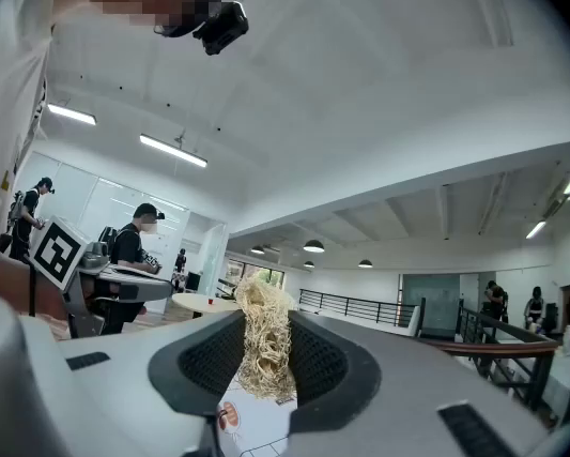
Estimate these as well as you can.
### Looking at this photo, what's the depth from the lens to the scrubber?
0.09 meters.

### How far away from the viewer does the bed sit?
This photo doesn't show any bed.

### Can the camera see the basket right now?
No.

